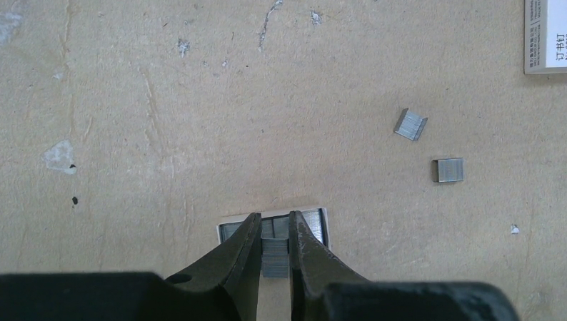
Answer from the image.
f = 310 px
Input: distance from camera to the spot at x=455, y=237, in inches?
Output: ~6.7 in
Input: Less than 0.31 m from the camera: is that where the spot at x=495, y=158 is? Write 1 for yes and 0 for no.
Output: 1
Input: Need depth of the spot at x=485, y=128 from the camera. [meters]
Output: ~0.169 m
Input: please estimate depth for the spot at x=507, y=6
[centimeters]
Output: ~16.7 cm
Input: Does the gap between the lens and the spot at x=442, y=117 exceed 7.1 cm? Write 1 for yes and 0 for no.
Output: 1
